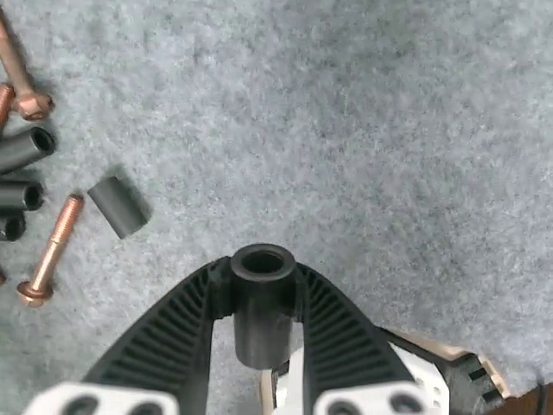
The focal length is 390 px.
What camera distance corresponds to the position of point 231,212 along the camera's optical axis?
0.763 ft

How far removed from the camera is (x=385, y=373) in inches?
3.25

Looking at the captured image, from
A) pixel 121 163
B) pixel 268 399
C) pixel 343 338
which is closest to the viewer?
pixel 343 338

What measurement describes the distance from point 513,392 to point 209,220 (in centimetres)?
21.2

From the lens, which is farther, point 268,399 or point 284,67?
point 268,399

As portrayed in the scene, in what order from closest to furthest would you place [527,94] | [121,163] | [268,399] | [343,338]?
[343,338], [527,94], [121,163], [268,399]

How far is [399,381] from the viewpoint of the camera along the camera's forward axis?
0.081 meters

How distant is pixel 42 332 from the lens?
26.0 centimetres

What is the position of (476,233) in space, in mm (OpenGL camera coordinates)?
(108, -14, -221)

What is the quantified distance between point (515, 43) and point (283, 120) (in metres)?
0.126

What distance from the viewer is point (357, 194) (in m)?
0.223

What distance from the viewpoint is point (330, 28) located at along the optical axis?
0.208 metres

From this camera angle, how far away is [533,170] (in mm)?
211

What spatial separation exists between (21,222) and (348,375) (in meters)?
0.240

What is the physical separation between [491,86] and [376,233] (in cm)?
9.9

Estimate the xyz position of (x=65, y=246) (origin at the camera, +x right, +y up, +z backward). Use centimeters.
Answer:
(-13.9, -2.5, -24.7)

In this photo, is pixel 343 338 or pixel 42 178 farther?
pixel 42 178

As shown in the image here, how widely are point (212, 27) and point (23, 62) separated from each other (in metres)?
0.114

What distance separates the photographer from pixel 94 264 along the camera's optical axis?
0.247m

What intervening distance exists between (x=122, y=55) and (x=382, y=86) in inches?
5.76

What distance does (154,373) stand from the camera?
0.082 metres

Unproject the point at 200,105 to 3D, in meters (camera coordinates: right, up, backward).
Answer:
(-0.048, 0.059, -0.222)
